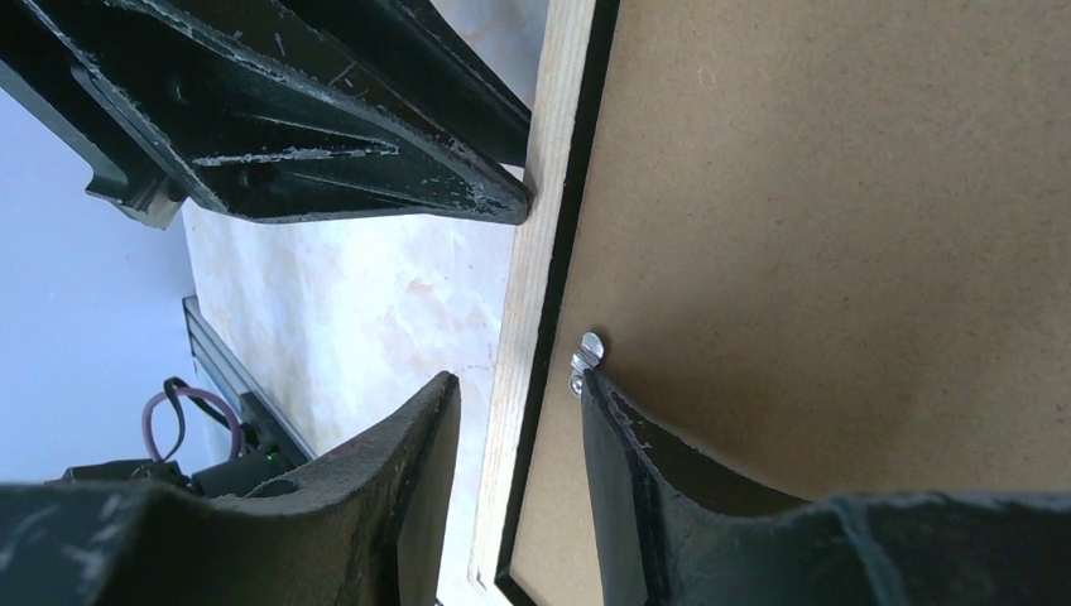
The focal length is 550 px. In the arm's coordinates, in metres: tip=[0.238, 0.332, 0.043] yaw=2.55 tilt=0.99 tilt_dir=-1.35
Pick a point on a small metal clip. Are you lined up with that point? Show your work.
Small metal clip: pixel (589, 354)
Where the gripper would land if it went straight down: (561, 368)
Gap right in the image ≈ 0.012 m
Gap up in the image ≈ 0.008 m
Image right, in the arm's axes = (cos(yaw), sin(yaw)) = (cos(2.55), sin(2.55)) = (-0.830, 0.558)
Image up, in the arm's axes = (-sin(yaw), cos(yaw)) = (-0.558, -0.830)
Move = gap right × image right + gap up × image up = 0.012 × (-0.830, 0.558) + 0.008 × (-0.558, -0.830) = (-0.014, 0.000) m
New position = tip + move = (0.238, 0.332) + (-0.014, 0.000) = (0.224, 0.332) m
Distance to move = √((-0.014)² + 0.000²) = 0.014 m
Lined up (within 0.02 m)? 0.014 < 0.02, so yes
